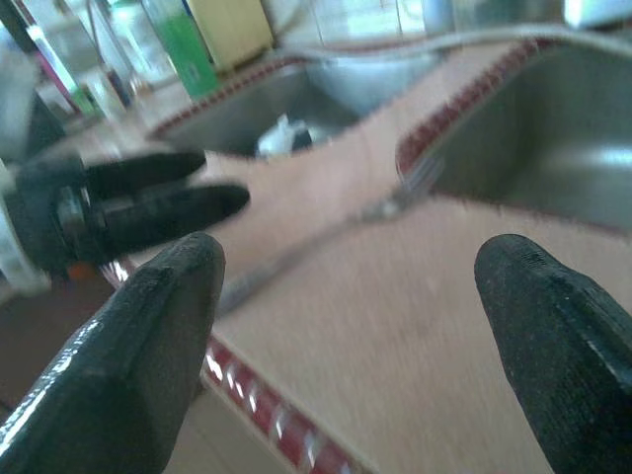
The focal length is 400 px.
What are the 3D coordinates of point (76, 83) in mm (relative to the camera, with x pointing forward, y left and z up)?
(904, 544, 334)

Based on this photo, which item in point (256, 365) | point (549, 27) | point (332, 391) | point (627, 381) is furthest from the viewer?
point (549, 27)

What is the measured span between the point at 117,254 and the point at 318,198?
13.5cm

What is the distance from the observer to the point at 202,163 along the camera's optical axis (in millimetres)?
275

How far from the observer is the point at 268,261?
241mm

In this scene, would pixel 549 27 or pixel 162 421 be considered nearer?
pixel 162 421

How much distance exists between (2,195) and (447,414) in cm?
21.1

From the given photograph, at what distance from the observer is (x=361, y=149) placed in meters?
0.326

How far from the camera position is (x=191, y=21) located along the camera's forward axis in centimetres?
67.4

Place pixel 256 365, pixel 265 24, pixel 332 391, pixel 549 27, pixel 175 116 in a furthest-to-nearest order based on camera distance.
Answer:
pixel 265 24 > pixel 175 116 > pixel 549 27 > pixel 256 365 > pixel 332 391

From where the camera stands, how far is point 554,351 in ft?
0.224

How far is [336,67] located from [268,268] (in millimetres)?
511

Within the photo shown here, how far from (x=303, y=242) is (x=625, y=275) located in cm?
15.8

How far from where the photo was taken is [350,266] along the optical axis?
21.4cm

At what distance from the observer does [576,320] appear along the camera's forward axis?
6.4 cm

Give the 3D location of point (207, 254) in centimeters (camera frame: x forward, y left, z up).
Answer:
(9.0, 2.4, -0.5)

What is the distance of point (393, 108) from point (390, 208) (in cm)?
17.1

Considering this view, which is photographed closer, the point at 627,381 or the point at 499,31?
the point at 627,381

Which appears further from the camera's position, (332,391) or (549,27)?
(549,27)

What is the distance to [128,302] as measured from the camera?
6.6 cm

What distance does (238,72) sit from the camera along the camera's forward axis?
0.765 metres

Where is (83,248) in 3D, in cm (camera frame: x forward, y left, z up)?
(19.3, 11.3, -0.9)
